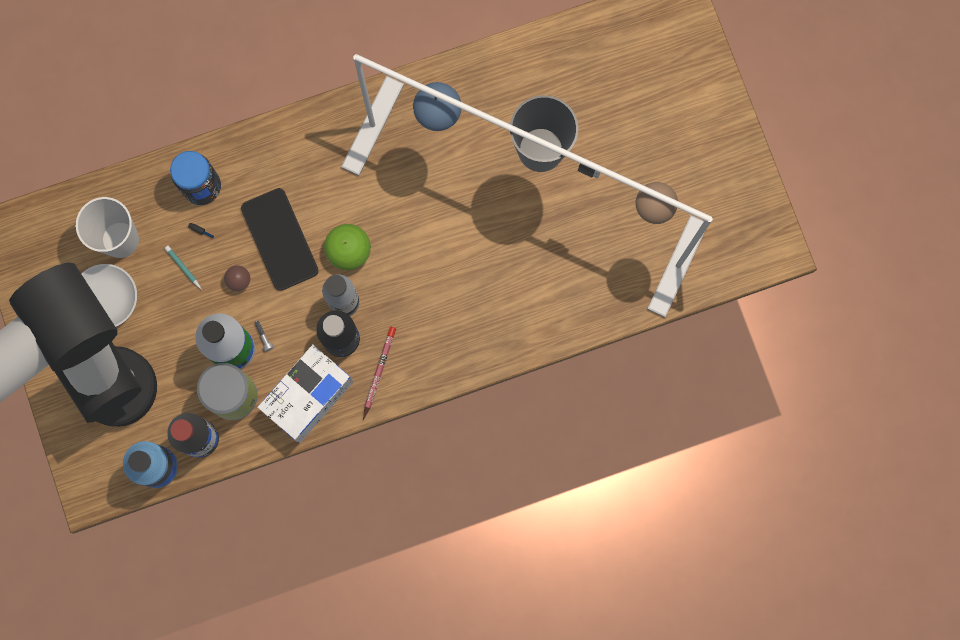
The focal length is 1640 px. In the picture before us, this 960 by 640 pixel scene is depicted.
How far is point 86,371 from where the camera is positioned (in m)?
2.131

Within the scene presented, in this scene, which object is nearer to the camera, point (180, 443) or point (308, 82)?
point (180, 443)

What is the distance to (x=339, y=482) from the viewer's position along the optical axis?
132.73 inches

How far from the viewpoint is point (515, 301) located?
2.500m

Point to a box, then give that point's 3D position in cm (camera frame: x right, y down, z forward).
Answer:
(306, 394), at (-25.4, 10.9, 240.8)

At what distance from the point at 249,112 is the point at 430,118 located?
1.345 m

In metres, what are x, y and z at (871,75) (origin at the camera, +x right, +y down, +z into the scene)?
(0.835, -0.521, 3.501)

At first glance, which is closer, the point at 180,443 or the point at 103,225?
the point at 180,443

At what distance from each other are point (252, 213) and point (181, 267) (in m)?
0.135

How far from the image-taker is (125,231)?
98.88 inches

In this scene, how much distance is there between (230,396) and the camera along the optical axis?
2368mm

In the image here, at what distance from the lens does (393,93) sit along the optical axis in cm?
253.6

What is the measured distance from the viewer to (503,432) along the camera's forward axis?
338.7 cm

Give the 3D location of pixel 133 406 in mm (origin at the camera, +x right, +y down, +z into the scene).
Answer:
(-515, 129, 2441)

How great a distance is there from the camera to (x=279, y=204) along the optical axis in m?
2.514

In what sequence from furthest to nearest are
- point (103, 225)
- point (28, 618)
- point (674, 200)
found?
1. point (28, 618)
2. point (103, 225)
3. point (674, 200)

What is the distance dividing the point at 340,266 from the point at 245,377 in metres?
0.227

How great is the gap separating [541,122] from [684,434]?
1264mm
